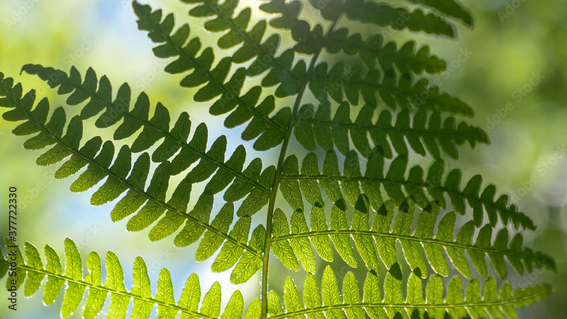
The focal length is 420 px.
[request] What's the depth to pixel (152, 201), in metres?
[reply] 0.139 m
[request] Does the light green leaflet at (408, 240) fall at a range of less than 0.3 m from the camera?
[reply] yep
